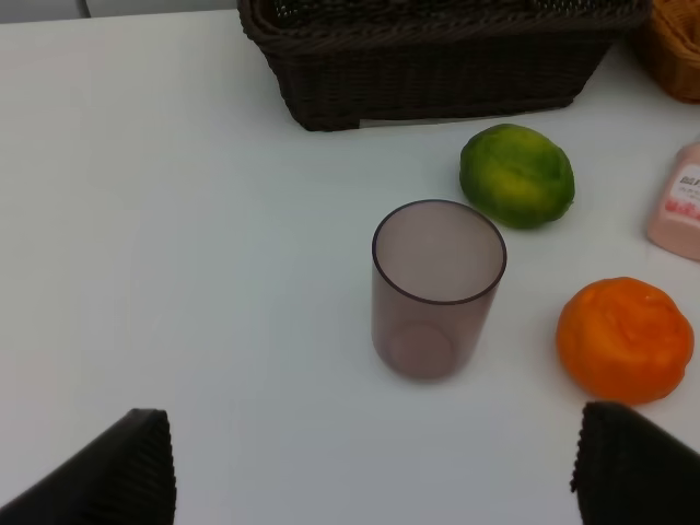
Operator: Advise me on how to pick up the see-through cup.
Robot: Grip it gently around its sides and keep it upright, without squeezing too hard.
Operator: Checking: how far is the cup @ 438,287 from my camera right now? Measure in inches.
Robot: 14.2
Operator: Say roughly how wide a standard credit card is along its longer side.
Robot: A standard credit card is about 8.6 centimetres along its longer side.
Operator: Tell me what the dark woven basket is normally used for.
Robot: It is normally used for holding or storing things.
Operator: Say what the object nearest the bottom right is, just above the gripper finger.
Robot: It is a round, bright orange object that looks like a fruit or vegetable.
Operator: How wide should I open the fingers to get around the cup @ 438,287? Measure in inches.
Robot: 2.5
